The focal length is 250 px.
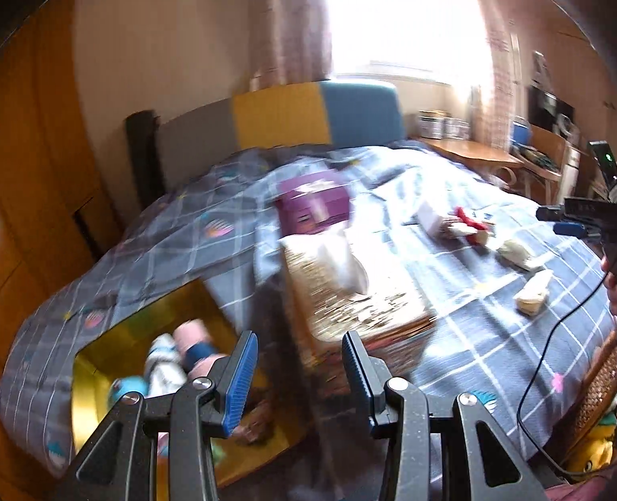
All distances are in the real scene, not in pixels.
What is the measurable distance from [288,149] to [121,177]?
102.3 centimetres

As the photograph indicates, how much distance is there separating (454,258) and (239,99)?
100.4 cm

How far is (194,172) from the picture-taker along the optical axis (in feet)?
3.129

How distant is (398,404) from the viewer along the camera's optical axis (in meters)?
0.065

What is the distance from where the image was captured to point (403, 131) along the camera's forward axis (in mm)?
1031

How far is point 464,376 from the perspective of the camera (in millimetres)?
215

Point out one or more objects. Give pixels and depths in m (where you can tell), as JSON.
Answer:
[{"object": "wicker basket", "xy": [600, 388]}, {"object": "yellow box", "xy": [104, 352], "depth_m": 0.271}, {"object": "gold tissue box", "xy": [352, 296], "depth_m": 0.205}]

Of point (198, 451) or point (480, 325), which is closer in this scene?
point (198, 451)

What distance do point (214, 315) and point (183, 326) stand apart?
0.205ft

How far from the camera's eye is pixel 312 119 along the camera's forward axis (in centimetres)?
95.0

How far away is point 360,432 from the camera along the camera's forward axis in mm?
188

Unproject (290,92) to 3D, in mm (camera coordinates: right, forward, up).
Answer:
(-71, 906, 691)

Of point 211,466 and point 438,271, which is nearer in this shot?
point 211,466

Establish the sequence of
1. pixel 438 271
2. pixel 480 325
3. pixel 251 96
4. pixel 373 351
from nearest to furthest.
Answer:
pixel 373 351, pixel 480 325, pixel 438 271, pixel 251 96

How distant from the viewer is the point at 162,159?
91.7cm

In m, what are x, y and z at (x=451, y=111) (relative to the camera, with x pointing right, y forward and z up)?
(0.978, 1.273, 0.967)

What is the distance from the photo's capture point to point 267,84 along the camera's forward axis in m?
1.015

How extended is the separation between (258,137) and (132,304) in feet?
2.674
